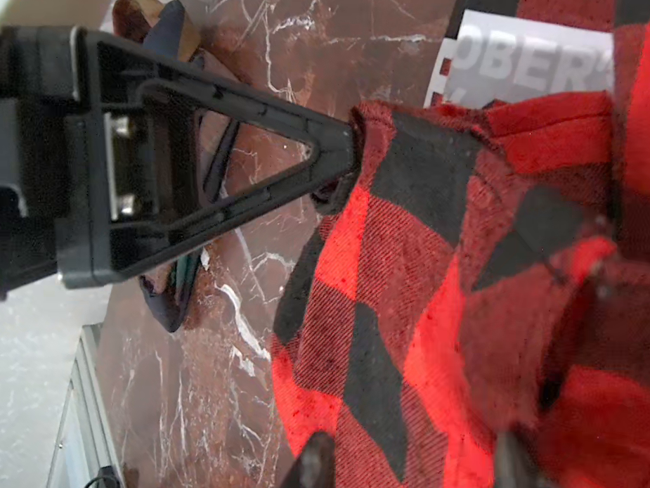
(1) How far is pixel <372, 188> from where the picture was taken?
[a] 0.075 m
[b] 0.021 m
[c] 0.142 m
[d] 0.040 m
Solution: [c] 0.142 m
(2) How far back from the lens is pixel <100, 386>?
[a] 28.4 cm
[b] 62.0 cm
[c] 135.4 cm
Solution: [b] 62.0 cm
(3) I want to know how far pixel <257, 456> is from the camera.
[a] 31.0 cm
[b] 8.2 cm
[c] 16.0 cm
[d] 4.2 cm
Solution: [a] 31.0 cm
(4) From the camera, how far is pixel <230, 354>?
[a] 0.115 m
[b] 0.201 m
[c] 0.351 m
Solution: [c] 0.351 m
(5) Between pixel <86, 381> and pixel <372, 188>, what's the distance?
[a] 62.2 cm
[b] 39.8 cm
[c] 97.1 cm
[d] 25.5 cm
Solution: [a] 62.2 cm
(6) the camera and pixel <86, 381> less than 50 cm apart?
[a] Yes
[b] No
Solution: [b] No
